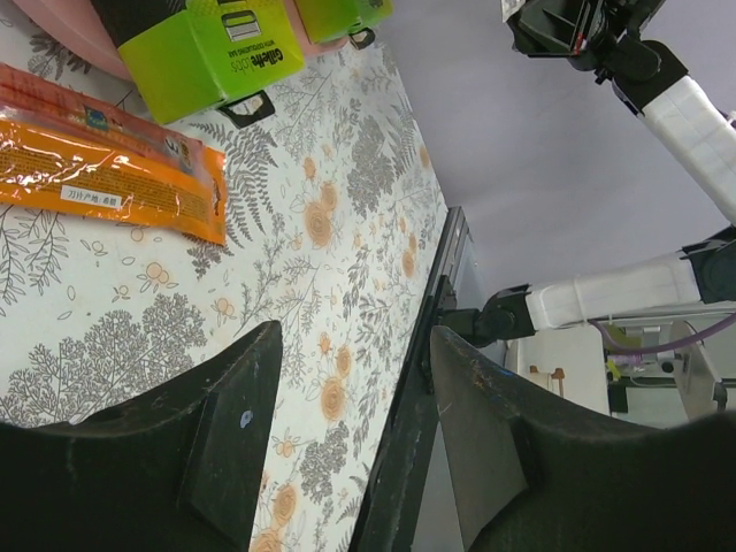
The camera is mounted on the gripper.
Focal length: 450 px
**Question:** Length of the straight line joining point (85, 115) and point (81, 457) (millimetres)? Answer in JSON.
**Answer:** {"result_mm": 242}

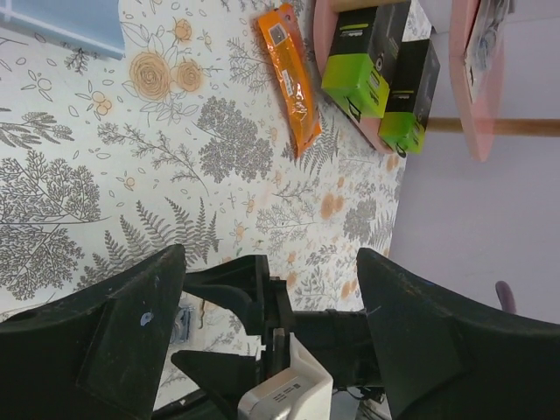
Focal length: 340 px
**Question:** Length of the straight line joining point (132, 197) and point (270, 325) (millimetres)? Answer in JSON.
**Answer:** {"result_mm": 165}

